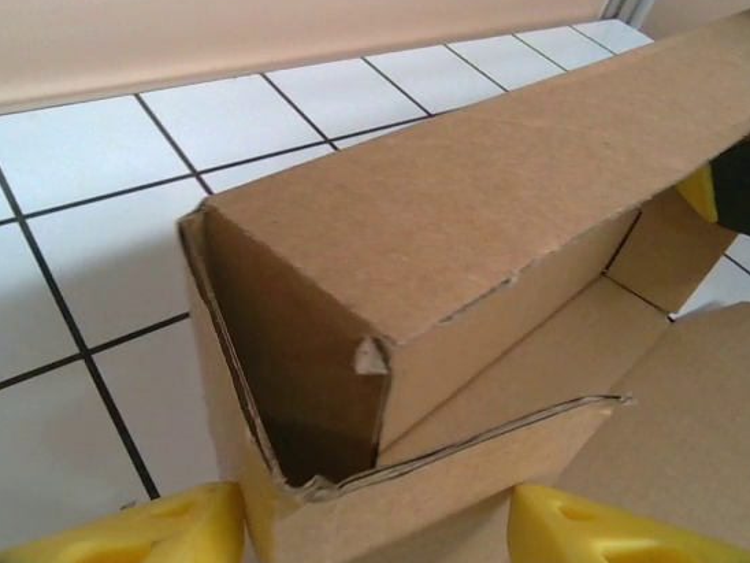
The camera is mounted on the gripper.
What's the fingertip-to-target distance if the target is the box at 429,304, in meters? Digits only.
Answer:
0.042
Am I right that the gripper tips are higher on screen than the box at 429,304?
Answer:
no
